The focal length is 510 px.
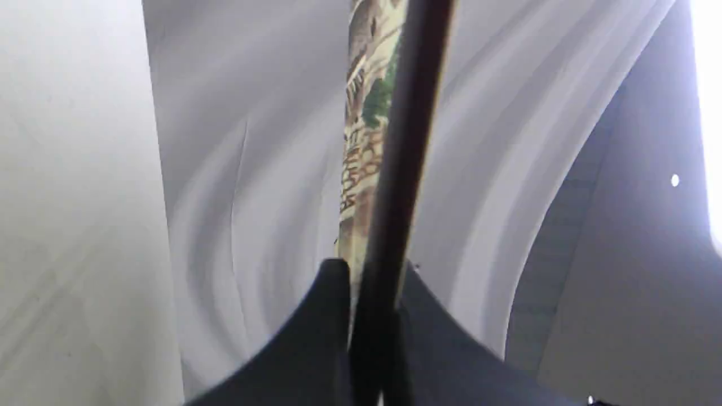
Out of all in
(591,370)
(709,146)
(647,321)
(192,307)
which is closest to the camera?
(192,307)

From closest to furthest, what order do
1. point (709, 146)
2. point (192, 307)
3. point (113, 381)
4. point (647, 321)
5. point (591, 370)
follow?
1. point (113, 381)
2. point (192, 307)
3. point (709, 146)
4. point (647, 321)
5. point (591, 370)

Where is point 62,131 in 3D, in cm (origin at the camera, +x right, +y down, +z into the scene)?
(-16.1, -2.3, 28.3)

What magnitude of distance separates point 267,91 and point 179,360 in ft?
2.637

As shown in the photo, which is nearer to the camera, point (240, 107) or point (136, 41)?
point (136, 41)

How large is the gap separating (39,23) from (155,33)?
940 millimetres

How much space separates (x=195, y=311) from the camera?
58.77 inches

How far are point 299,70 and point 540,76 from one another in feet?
1.861

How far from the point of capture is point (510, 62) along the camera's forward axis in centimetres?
119.2

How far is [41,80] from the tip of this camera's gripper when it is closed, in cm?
22.9

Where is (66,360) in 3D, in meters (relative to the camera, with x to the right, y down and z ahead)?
(-0.171, 0.111, 0.304)

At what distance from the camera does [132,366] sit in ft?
1.310

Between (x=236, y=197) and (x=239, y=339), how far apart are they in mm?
501

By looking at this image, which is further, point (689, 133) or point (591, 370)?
point (591, 370)

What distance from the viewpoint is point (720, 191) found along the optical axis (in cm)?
300.2

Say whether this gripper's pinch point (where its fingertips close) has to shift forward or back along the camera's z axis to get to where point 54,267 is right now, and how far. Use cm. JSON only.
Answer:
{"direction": "forward", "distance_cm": 16.3}

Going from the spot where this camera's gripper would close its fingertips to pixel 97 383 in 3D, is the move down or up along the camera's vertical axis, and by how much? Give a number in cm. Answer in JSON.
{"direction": "down", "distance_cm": 11.2}

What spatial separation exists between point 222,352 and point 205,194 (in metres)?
0.561

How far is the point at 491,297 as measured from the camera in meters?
1.497

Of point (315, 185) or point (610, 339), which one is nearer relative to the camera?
point (315, 185)

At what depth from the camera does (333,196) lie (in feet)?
4.516

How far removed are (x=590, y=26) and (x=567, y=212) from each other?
3.214 meters

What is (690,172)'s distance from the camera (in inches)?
125.07

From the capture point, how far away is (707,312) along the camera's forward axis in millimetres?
3190

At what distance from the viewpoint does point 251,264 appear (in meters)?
1.445

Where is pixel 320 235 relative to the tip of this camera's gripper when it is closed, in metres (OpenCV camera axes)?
(-0.099, 0.145, 1.307)

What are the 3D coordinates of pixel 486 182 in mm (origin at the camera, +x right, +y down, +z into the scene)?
(339, 25, 1313)
